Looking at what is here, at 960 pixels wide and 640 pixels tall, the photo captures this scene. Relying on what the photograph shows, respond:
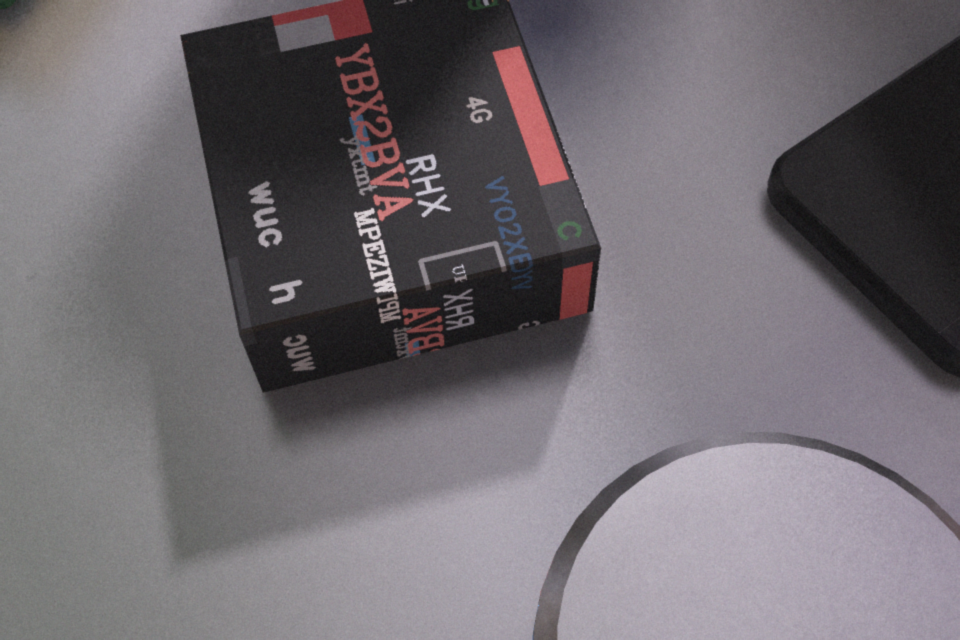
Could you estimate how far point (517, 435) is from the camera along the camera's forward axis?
26.5 cm

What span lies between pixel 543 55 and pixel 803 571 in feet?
0.515

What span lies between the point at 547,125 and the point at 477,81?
2.0cm

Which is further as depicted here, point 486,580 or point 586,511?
point 486,580

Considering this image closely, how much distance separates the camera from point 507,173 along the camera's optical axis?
0.264 m

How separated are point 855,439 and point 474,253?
91 mm

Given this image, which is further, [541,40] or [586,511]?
[541,40]

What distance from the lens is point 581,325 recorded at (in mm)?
278

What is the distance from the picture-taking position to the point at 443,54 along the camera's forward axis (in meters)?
0.280

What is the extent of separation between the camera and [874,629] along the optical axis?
20.9cm

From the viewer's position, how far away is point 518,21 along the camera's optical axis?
0.322 m

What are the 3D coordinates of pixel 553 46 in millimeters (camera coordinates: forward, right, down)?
(318, 19, -71)

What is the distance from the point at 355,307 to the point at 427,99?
0.178 ft

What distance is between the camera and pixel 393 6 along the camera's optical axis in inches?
11.31

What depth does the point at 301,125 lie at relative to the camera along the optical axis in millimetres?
271

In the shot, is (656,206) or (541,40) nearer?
(656,206)

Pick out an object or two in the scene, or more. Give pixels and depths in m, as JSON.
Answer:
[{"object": "box", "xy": [385, 183], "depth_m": 0.263}]

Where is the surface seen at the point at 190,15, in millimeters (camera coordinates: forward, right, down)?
(325, -77, -81)
